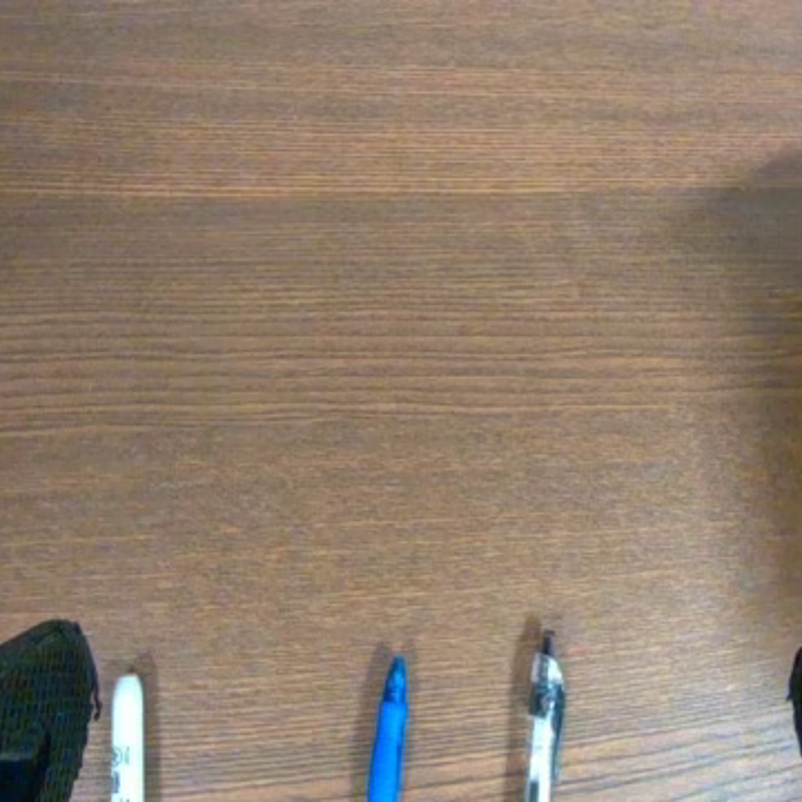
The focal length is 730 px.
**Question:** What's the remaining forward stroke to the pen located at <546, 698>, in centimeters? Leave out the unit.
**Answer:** 13.5

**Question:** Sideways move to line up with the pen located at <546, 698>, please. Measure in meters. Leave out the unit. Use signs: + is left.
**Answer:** -0.036

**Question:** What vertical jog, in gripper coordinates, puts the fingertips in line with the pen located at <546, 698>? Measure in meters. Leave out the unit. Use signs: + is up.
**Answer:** -0.160

